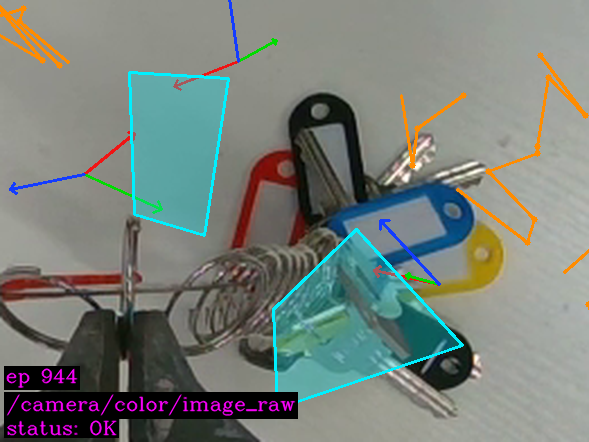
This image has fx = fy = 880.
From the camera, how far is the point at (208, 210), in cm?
The point at (208, 210) sits 29.9 cm from the camera.
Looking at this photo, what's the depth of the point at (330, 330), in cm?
From the viewpoint of this photo, the point at (330, 330) is 27.6 cm away.
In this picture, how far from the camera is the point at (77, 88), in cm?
In camera coordinates, the point at (77, 88) has a depth of 30.4 cm.
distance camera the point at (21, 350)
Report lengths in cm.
The depth of the point at (21, 350) is 29.6 cm.
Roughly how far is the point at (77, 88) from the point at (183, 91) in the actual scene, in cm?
From the point at (77, 88) to the point at (183, 91) it is 3.8 cm.
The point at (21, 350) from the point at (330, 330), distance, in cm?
The real-world distance between the point at (21, 350) and the point at (330, 330) is approximately 10.7 cm.
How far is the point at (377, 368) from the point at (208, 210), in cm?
The real-world distance between the point at (377, 368) and the point at (208, 210) is approximately 7.5 cm.
